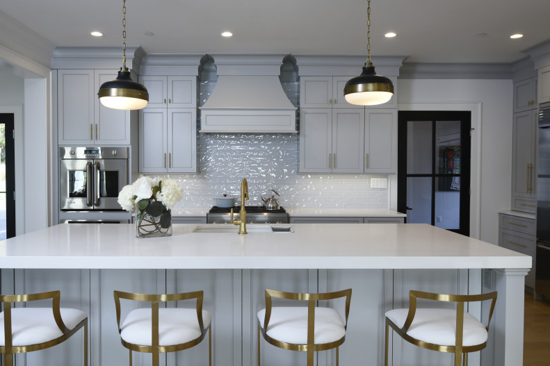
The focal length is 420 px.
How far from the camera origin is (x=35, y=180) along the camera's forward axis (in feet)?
14.0

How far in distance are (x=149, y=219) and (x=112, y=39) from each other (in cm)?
239

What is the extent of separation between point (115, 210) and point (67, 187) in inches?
22.8

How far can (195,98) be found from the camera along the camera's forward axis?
15.5 ft

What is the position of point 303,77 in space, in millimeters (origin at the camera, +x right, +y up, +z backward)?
(320, 1202, -4814)

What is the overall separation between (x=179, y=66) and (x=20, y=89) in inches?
82.1

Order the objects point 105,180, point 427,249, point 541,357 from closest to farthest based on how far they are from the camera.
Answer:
1. point 427,249
2. point 541,357
3. point 105,180

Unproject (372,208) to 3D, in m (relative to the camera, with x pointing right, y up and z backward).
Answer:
(1.19, -0.32, -5.27)

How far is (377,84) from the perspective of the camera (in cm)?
262

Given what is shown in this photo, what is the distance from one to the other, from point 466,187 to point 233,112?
3.00 m

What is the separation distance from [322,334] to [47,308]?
1.41 metres

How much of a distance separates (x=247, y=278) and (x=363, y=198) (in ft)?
10.2

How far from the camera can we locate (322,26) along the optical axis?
3.76m

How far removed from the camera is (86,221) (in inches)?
173

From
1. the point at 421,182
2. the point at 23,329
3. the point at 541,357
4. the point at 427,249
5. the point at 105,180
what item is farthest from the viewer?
the point at 421,182

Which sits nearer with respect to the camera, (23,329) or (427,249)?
(23,329)

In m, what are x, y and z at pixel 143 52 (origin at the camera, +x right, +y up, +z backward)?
(-1.42, 1.42, -4.49)

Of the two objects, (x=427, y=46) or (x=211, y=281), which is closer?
(x=211, y=281)

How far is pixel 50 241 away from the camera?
2343 mm

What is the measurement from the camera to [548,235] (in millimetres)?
4245

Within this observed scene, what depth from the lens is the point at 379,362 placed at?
8.26ft

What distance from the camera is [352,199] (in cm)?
526

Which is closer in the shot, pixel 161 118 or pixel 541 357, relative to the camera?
pixel 541 357
